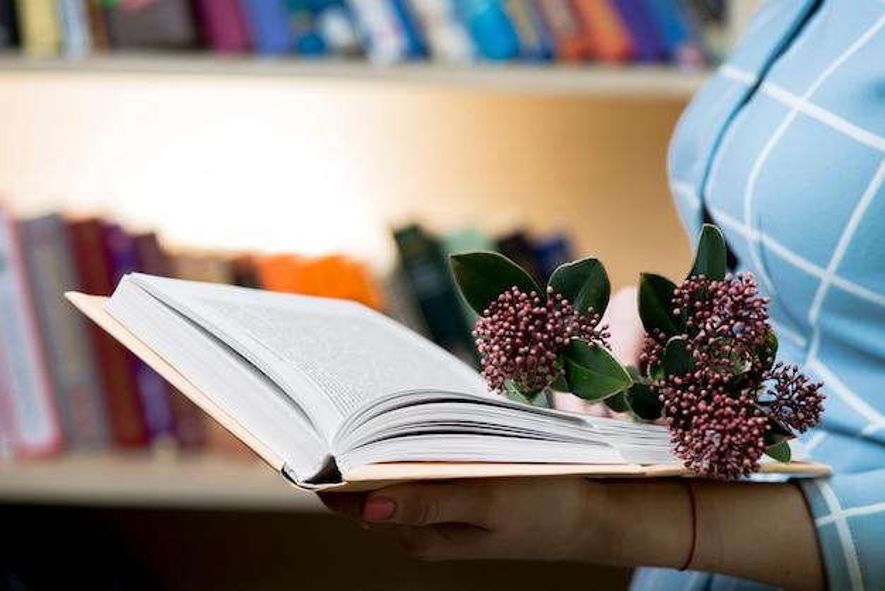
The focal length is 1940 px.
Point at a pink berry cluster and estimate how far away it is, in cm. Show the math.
Position in the image: (728, 379)
Opposite edges: (714, 280), (742, 475)
Size in pixels = √((742 - 714)² + (475 - 280)²) = 197 px
True size ≈ 7.9 cm
Distance from the camera = focal length · true size / size in pixels = 1940 · 7.9 / 197 = 77.8 cm
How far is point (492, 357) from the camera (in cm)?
79.8
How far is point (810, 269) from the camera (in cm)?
89.2
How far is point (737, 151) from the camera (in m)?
0.952
